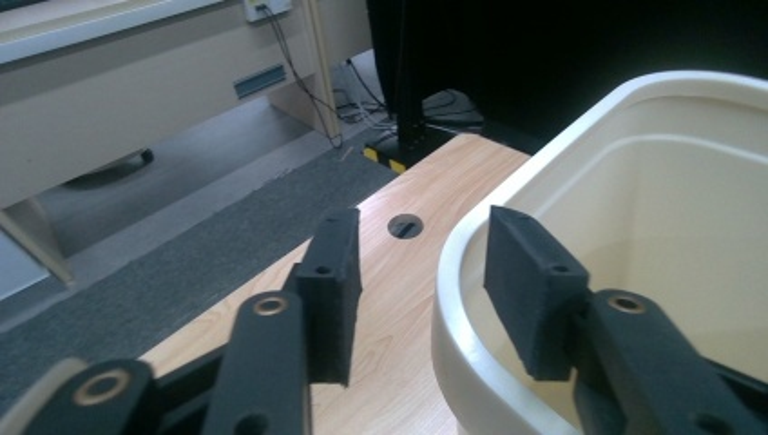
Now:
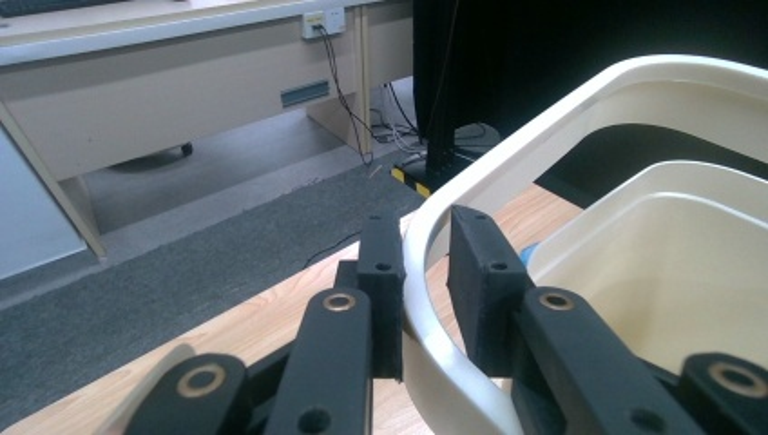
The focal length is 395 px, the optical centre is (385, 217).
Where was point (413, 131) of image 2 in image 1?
[381, 107]
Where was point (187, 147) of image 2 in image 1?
[147, 154]
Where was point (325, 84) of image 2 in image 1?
[279, 68]
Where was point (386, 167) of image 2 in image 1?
[358, 148]
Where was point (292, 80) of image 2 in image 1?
[244, 69]
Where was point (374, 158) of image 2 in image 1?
[343, 140]
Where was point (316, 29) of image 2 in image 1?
[259, 10]
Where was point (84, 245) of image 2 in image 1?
[46, 272]
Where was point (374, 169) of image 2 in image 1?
[345, 151]
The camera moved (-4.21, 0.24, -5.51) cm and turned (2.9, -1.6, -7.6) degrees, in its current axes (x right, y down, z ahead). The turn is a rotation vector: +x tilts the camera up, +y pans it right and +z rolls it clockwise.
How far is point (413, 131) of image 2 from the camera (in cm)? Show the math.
In image 1: (381, 107)
Lens distortion: small
With the camera's turn undone = (381, 107) rotated by (-2.9, 1.6, 7.6) degrees = (405, 129)
Disparity in x = 405 - 413 = -8 px, too small to triangulate
Depth ≈ 196.6 cm
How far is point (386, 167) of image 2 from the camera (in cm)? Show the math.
In image 1: (358, 148)
Lens distortion: small
With the camera's turn undone = (358, 148) rotated by (-2.9, 1.6, 7.6) degrees = (377, 166)
Disparity in x = 377 - 386 = -9 px, too small to triangulate
Depth ≈ 180.0 cm
